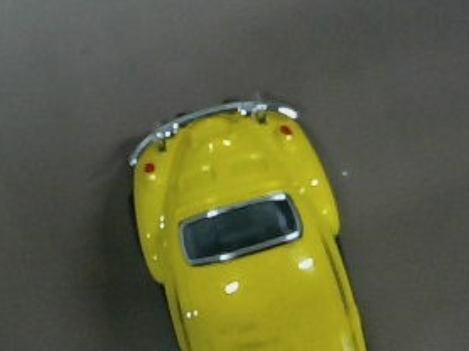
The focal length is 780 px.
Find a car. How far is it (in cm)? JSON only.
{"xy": [237, 216], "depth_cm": 17.1}
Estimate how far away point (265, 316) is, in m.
0.170
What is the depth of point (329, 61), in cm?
19.0
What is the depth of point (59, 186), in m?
0.198
